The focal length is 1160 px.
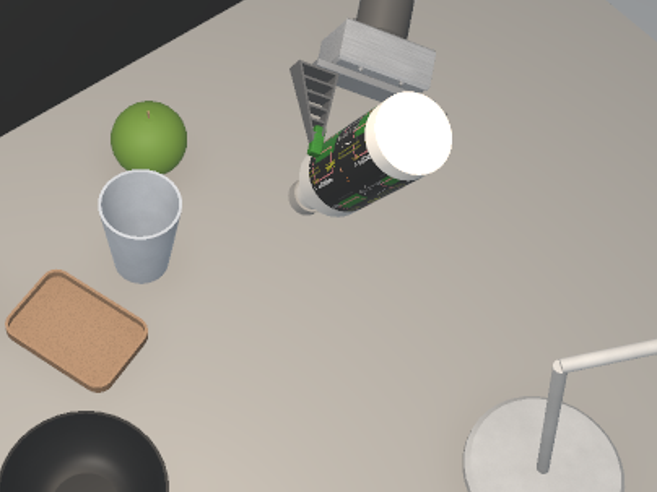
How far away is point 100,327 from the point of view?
1.179 m

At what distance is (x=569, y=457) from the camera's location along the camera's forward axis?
1.156m

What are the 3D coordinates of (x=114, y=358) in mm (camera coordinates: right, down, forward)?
(-216, 114, 1163)

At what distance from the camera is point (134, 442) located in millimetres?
1088

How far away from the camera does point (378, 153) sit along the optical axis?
2.571 ft

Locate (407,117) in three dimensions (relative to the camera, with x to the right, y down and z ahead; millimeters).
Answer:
(52, -86, 793)

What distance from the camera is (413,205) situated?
131.0 centimetres

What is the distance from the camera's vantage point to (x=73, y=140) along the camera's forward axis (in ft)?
4.266

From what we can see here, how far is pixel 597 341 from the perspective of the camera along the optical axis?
1248 millimetres

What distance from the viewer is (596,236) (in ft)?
4.325

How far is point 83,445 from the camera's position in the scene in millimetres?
1097

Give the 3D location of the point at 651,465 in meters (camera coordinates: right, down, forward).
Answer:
(0.316, 0.217, 1.182)
